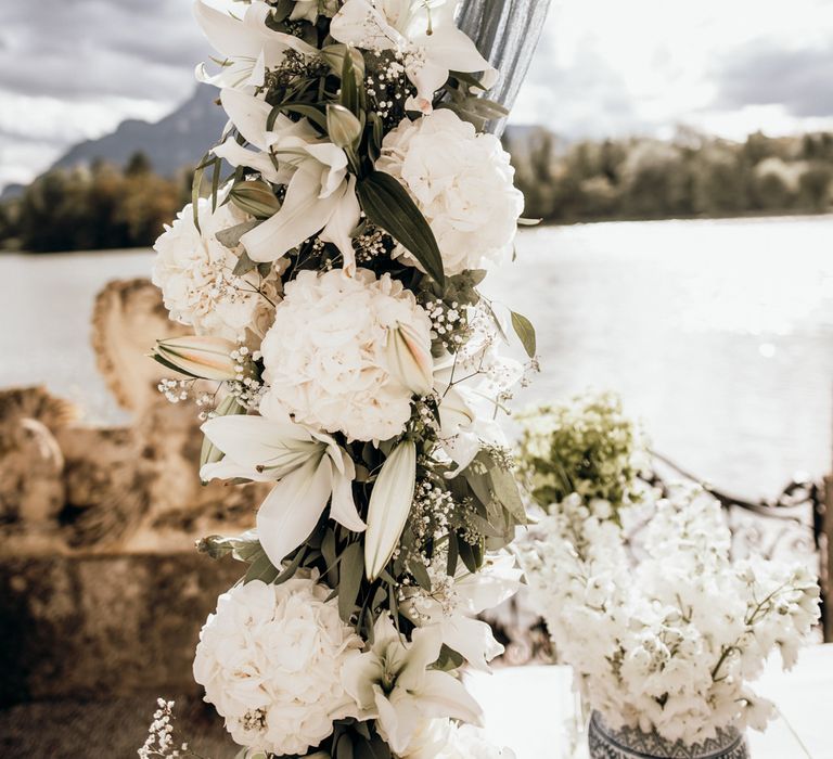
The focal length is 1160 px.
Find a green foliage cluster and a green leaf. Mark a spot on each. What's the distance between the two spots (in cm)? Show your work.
Green foliage cluster: at (580, 450), depth ≈ 174.3 cm
Green leaf: at (400, 220), depth ≈ 104.3 cm
Offset across the image ≈ 36.0 cm
Depth offset = 174.3 - 104.3 = 70.0 cm
Distance = √(offset across the image² + depth offset²) = √(36.0² + 70.0²) = 78.7 cm
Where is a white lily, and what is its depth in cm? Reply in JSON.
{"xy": [300, 178], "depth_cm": 106.7}
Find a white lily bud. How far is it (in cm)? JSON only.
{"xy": [389, 506], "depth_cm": 107.2}
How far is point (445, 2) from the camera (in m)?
1.114
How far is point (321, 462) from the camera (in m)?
1.115
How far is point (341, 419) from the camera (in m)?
1.056
